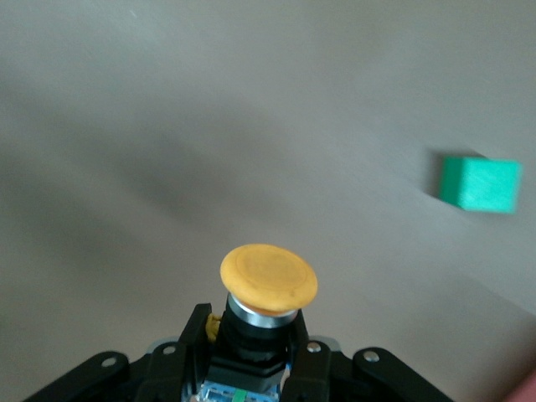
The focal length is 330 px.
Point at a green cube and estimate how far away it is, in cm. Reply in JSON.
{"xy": [482, 184], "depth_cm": 31.4}
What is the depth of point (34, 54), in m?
0.38
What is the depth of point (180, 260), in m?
0.41
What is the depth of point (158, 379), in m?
0.09
